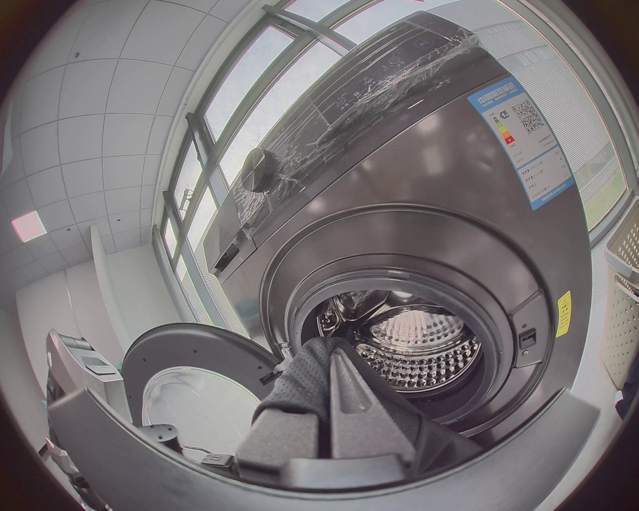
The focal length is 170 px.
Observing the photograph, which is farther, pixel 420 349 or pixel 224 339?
pixel 420 349

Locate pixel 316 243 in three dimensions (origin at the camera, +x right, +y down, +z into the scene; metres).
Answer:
(-0.004, -0.014, 0.211)

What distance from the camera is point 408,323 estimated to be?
0.467m

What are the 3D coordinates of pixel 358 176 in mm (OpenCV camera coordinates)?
(37, -75, 154)

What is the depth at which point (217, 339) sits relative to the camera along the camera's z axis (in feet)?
0.900

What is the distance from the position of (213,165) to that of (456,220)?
1.987 metres

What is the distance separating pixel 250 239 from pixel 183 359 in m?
0.270

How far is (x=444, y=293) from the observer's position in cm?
14.4

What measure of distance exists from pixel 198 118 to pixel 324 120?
97.11 inches

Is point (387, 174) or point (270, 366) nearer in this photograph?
point (387, 174)

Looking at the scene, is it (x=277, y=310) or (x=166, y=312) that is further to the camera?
(x=166, y=312)

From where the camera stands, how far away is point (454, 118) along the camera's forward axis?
0.096 metres

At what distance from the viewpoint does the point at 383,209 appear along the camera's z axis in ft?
0.511

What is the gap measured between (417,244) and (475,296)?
81 millimetres

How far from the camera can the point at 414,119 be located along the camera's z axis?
0.112 m

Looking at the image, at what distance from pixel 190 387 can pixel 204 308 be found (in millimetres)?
2625

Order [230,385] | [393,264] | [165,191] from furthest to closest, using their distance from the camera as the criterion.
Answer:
[165,191], [230,385], [393,264]

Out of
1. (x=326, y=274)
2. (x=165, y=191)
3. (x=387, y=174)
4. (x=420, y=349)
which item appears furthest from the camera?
(x=165, y=191)

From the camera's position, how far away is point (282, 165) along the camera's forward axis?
0.613ft

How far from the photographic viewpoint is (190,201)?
187.7cm

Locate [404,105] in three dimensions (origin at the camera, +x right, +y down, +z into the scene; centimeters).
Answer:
(7.4, -13.0, 11.1)

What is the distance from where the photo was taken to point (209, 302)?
226.2 centimetres

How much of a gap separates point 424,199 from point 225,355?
382 mm
